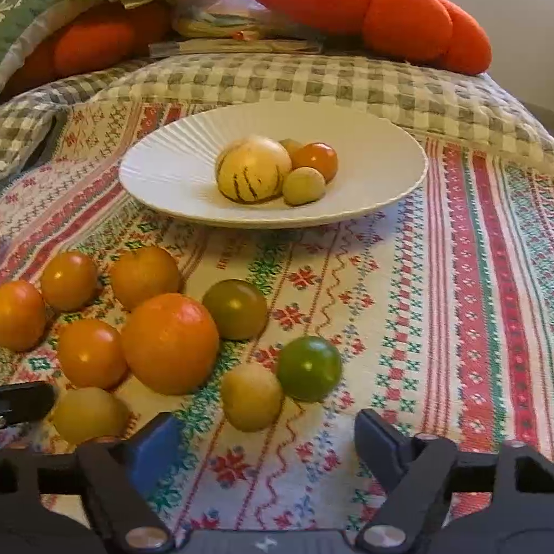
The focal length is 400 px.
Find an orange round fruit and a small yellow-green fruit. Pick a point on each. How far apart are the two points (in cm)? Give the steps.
Orange round fruit: at (169, 335), depth: about 16.0 cm
Small yellow-green fruit: at (251, 392), depth: about 15.3 cm
Offset across the image: about 3.9 cm
Depth offset = 16.0 - 15.3 = 0.7 cm
Total distance = sqrt(offset across the image^2 + depth offset^2) = sqrt(3.9^2 + 0.7^2) = 4.0 cm
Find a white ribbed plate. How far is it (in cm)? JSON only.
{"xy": [166, 171], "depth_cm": 27.2}
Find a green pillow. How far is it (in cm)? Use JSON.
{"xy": [4, 32], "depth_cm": 34.8}
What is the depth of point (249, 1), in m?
0.504
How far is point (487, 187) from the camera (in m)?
0.300
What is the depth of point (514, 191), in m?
0.297
